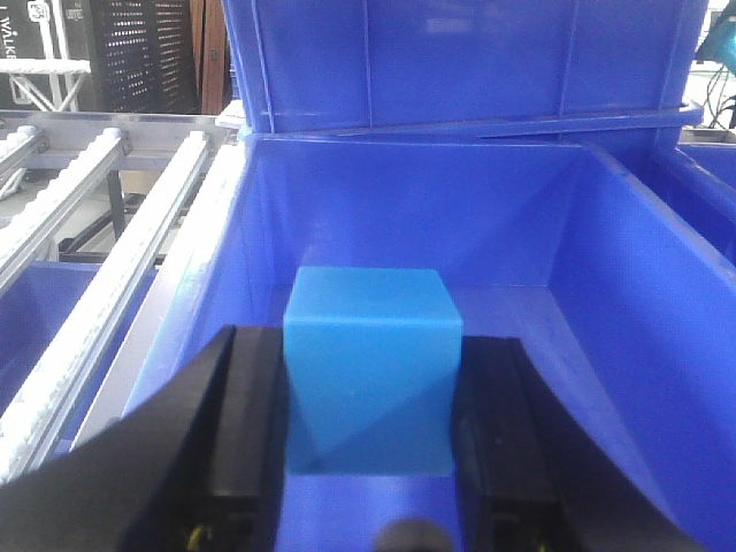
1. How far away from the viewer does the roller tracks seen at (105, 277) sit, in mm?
Approximately 642 millimeters
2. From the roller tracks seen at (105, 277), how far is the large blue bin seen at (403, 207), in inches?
Approximately 13.5 inches
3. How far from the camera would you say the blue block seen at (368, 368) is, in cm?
Approximately 11.1 centimeters
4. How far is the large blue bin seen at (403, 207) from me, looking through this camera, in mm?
Approximately 583 millimeters
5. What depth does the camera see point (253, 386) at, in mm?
Approximately 97 millimeters
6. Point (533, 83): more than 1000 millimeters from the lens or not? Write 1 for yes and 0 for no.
0
